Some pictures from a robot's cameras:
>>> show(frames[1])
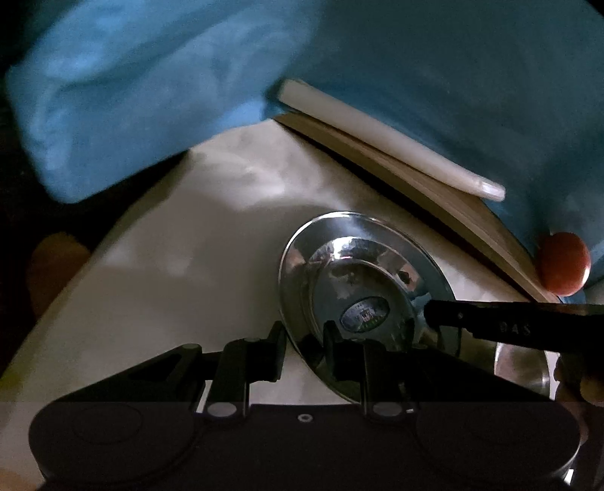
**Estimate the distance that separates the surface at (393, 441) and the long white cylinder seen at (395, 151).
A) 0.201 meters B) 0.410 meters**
A) 0.201 meters

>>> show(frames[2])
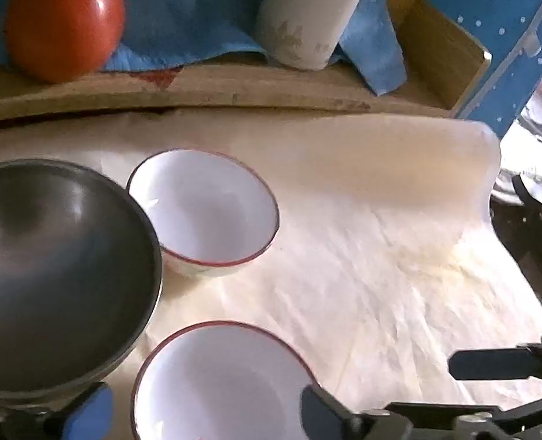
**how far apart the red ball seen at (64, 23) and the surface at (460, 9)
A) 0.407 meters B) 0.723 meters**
A) 0.407 meters

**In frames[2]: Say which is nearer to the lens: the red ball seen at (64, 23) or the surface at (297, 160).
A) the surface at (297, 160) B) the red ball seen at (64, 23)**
B) the red ball seen at (64, 23)

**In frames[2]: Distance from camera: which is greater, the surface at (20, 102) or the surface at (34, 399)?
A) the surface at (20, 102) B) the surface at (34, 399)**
A) the surface at (20, 102)

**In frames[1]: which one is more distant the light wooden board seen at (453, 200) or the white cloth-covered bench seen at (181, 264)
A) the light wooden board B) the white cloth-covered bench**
A) the light wooden board

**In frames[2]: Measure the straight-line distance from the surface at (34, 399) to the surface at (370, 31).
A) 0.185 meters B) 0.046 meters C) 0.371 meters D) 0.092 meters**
C) 0.371 meters

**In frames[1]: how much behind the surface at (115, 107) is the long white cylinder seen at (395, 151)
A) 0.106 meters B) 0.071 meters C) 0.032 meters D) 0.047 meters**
A) 0.106 meters

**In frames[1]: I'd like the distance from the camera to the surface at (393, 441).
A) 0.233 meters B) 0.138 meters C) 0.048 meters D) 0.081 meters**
C) 0.048 meters

